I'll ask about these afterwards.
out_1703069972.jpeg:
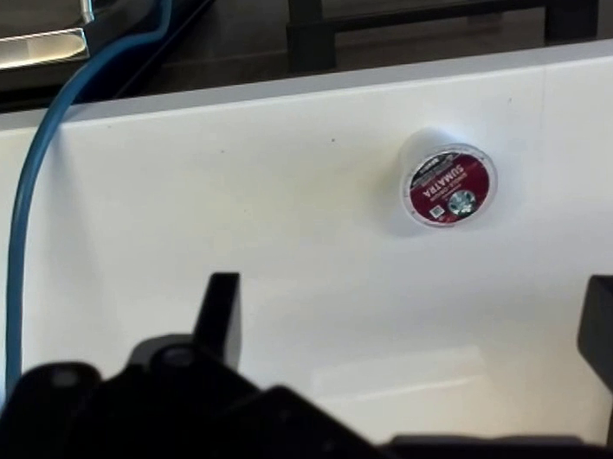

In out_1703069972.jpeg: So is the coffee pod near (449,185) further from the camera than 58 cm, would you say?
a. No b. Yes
a. No
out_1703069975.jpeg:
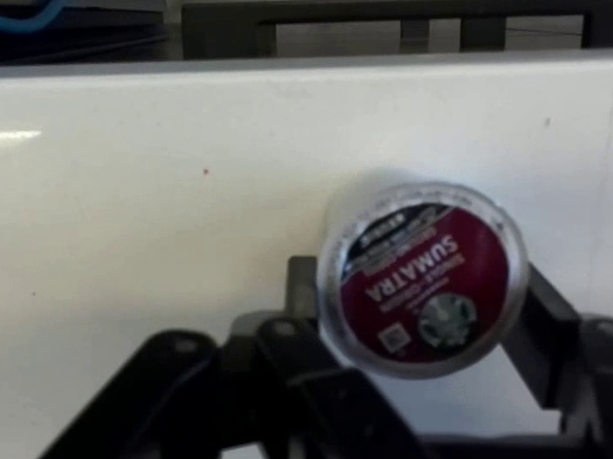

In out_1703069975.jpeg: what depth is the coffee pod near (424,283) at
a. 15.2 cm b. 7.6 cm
a. 15.2 cm
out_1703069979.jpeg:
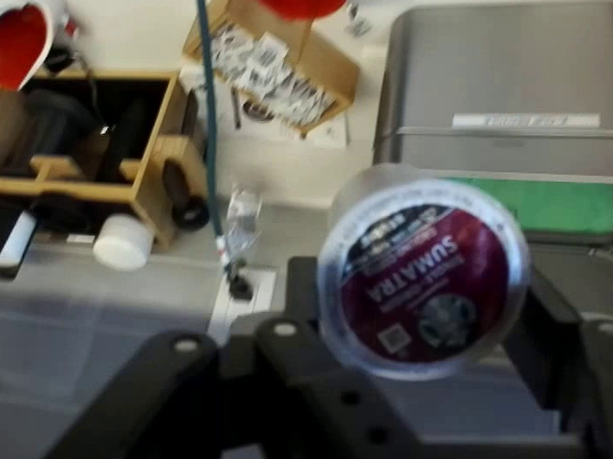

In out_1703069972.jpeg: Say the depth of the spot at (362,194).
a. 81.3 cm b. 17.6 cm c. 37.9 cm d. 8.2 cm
c. 37.9 cm
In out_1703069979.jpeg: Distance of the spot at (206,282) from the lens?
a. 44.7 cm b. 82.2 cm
b. 82.2 cm
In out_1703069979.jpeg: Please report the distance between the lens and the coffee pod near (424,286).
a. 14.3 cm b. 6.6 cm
a. 14.3 cm
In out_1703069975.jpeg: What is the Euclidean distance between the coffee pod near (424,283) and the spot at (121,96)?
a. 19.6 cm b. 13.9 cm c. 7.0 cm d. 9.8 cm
d. 9.8 cm
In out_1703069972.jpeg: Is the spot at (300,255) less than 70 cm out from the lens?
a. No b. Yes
b. Yes
